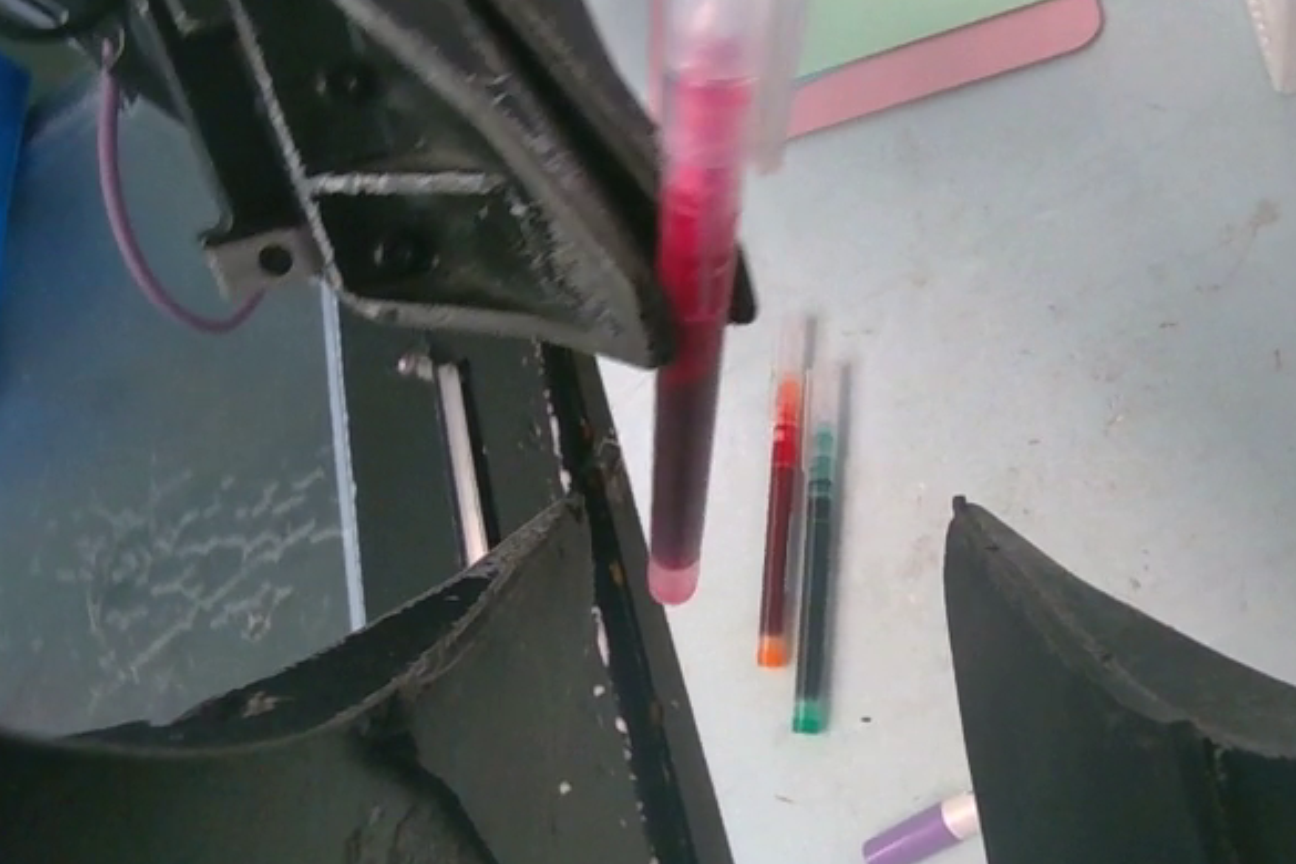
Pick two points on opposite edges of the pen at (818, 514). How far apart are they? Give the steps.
Actual size ≈ 14.2 cm
Edges: (806, 732), (827, 365)
Size in pixels = sqrt((827 - 806)^2 + (732 - 365)^2) = 368 px
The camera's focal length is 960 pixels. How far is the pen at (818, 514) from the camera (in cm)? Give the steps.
Depth = focal length * actual size / size in pixels = 960 * 14.2 / 368 = 37.0 cm
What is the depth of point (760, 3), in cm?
9.7
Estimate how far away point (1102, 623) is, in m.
0.095
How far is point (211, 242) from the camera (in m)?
0.170
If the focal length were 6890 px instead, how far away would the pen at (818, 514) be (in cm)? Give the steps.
Depth = focal length * actual size / size in pixels = 6890 * 14.2 / 368 = 265.9 cm
